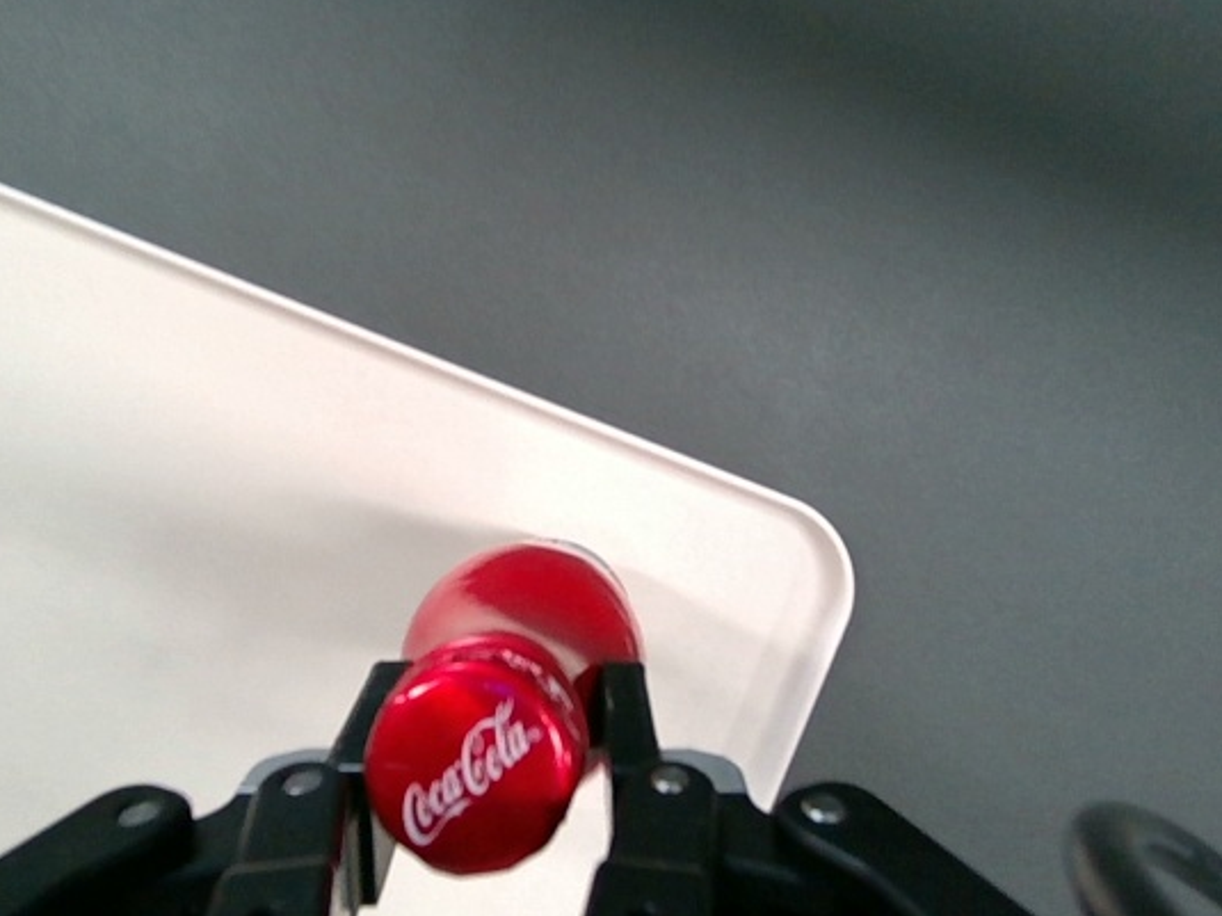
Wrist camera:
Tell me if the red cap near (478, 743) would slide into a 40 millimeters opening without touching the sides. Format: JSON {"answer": true}
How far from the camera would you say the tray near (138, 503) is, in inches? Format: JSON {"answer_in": 12.8}
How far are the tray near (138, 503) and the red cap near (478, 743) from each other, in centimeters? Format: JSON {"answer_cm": 25.9}
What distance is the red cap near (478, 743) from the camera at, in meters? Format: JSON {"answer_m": 0.112}
